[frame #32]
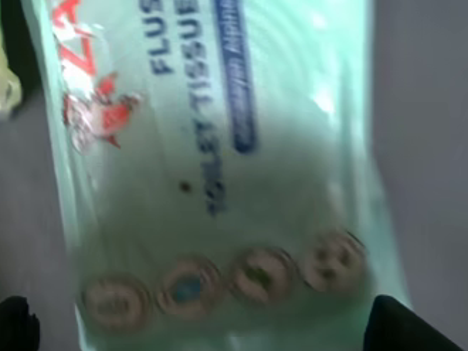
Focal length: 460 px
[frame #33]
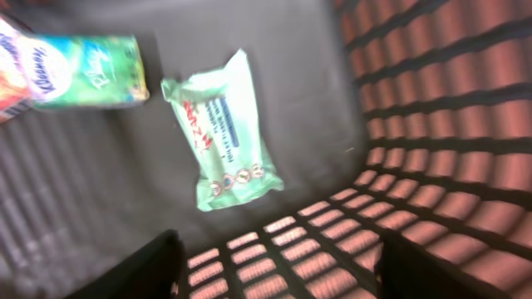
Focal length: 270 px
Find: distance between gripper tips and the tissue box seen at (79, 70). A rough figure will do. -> 7 inches.
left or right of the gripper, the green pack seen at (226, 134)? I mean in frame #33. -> Left.
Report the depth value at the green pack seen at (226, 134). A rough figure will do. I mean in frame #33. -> 10 inches.
